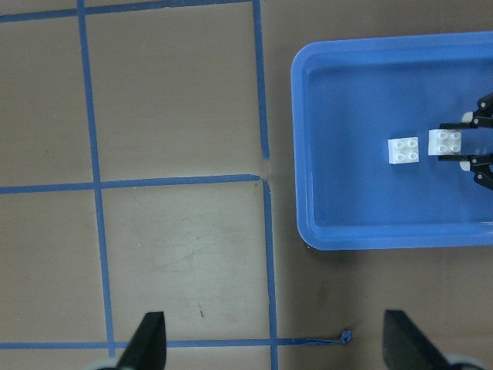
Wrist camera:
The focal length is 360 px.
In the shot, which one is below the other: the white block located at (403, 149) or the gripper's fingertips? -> the gripper's fingertips
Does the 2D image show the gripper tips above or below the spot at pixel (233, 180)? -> below
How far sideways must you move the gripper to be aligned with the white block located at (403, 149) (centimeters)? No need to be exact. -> right: 19 centimeters
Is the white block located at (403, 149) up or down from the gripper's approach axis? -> up
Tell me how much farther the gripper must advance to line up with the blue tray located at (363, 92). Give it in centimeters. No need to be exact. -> roughly 34 centimeters
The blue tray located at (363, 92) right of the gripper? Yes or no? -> yes
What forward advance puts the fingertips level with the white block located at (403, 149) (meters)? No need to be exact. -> roughly 0.31 meters
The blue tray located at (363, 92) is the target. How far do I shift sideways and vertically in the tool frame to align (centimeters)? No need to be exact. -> right: 14 centimeters and up: 15 centimeters
